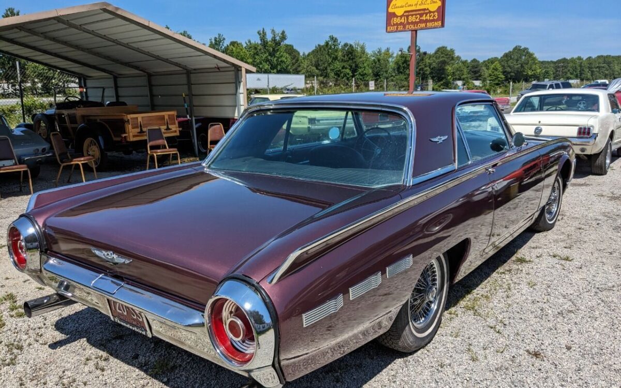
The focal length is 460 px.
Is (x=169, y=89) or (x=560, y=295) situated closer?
(x=560, y=295)

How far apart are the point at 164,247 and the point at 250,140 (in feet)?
4.92

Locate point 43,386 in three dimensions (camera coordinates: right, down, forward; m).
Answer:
(-1.45, 1.05, 2.50)

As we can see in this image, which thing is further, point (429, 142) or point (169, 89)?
point (169, 89)

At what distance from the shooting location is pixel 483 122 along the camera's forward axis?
3.87 meters

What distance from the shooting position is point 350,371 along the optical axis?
259 centimetres

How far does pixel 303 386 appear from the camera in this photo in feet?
8.09

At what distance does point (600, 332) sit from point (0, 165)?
27.0ft

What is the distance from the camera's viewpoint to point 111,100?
15203 mm

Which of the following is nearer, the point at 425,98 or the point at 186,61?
the point at 425,98

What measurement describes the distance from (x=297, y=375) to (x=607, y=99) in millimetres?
8522

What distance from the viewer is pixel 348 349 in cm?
201

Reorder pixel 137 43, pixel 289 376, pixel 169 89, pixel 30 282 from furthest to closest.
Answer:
pixel 169 89, pixel 137 43, pixel 30 282, pixel 289 376

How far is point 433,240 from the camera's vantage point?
8.02ft

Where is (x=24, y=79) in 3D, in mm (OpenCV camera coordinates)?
(-12644, -5046, 20312)

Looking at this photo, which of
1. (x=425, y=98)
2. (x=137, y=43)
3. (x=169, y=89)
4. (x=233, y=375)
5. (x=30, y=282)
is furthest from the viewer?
(x=169, y=89)

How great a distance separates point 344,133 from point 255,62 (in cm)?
4793

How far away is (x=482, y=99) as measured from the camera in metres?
3.69

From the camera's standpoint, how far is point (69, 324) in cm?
319

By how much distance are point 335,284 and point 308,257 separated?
16 centimetres

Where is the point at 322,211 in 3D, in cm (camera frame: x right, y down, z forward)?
(6, 9, 226)

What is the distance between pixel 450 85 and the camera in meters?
45.6

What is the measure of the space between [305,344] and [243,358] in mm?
240
